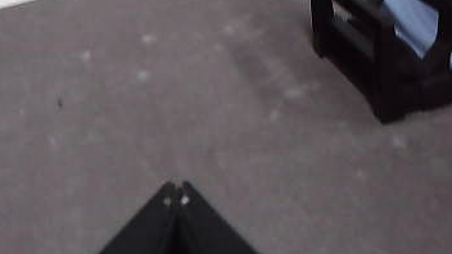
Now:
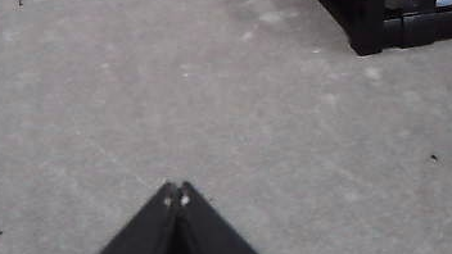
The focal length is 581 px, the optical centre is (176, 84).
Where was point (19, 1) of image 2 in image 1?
[59, 103]
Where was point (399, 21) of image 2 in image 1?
[417, 87]
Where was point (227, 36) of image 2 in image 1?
[255, 117]
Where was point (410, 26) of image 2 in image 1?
[428, 90]
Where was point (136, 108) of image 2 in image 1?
hidden
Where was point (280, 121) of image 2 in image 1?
[315, 203]
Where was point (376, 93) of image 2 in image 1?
[404, 163]
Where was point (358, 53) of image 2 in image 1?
[382, 121]
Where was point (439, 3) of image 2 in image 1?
out of view
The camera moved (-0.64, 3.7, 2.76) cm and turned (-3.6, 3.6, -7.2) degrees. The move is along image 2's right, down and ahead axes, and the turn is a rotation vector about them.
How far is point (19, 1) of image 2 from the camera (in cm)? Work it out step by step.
Same point in image 1: (59, 103)
Lens distortion: small
With the camera's turn undone = (59, 103) rotated by (3.6, -3.6, 7.2) degrees = (21, 49)
Disparity in y = 49 − 1 = 48 px
Pixels from centre = 49 − 84 = -35 px
Depth = (focal length × move down − pixels from centre × move ahead) / disparity = (581 × 3.7 − (-35) × 2.76) / 48 = (2149.7 − (-96.6)) / 48 = 2246.3 / 48 = 46.8 cm
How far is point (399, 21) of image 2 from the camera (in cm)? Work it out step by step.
Same point in image 1: (417, 87)
Lens distortion: small
With the camera's turn undone = (417, 87) rotated by (3.6, -3.6, 7.2) degrees = (375, 78)
Disparity in y = 78 − 21 = 57 px
Pixels from centre = 78 − 84 = -6 px
Depth = (focal length × move down − pixels from centre × move ahead) / disparity = (581 × 3.7 − (-6) × 2.76) / 57 = (2149.7 − (-16.56)) / 57 = 2166.26 / 57 = 38.0 cm
